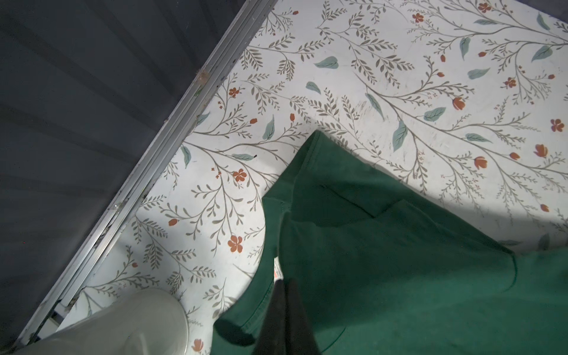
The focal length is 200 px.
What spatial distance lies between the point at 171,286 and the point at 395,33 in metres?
0.414

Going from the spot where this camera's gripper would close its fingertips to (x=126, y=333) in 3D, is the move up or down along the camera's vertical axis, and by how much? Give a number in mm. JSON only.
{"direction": "down", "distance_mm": 59}

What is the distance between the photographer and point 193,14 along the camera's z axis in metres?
0.270

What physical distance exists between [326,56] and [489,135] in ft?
0.733

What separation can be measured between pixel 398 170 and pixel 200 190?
240 mm

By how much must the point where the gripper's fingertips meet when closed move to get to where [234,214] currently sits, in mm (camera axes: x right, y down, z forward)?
(-59, -10, 142)

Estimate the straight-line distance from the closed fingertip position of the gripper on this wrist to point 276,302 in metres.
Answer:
0.018

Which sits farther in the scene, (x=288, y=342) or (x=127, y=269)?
(x=127, y=269)

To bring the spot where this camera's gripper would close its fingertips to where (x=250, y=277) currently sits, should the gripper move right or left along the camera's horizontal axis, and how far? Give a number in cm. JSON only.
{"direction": "left", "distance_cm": 3.8}

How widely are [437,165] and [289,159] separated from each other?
0.586ft

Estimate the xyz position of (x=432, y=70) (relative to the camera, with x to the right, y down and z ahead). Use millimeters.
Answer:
(195, -132, 262)

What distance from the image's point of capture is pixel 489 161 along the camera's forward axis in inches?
9.40

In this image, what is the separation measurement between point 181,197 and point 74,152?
119 millimetres

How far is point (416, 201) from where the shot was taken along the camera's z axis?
227mm

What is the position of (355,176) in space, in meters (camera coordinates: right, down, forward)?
(0.083, -0.001, 0.231)

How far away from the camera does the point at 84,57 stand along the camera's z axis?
18.9cm

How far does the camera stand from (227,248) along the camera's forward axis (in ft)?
0.754

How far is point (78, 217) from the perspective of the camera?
25.9cm

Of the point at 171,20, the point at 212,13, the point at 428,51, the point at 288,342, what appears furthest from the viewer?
the point at 212,13

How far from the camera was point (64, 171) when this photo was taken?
0.718 ft

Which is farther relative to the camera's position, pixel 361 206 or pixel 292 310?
pixel 361 206

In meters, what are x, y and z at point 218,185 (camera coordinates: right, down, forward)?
(-0.080, 0.009, 0.243)

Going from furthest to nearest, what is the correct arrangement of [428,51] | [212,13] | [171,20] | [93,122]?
[212,13] → [428,51] → [171,20] → [93,122]

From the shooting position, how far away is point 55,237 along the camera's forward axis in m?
0.244

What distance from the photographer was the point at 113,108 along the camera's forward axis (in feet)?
0.767

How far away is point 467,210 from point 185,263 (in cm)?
33.0

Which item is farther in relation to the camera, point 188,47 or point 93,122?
point 188,47
